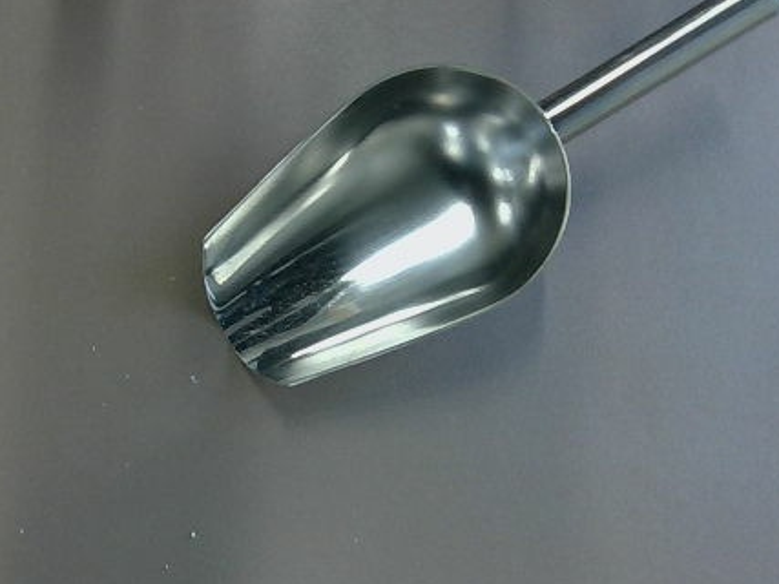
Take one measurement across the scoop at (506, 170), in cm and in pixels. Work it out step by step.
True size ~ 7.8 cm
Endpoints: (455, 68), (548, 255)
Apparent size = sqrt((548 - 455)**2 + (255 - 68)**2) = 209 px
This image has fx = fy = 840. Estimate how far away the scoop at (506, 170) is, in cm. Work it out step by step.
Distance = focal length * true size / apparent size = 840 * 7.8 / 209 = 31.3 cm
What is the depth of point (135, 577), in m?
0.337
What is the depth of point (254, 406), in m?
0.344
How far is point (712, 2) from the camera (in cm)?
30.3
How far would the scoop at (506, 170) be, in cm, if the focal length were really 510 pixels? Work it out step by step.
Distance = focal length * true size / apparent size = 510 * 7.8 / 209 = 19.0 cm
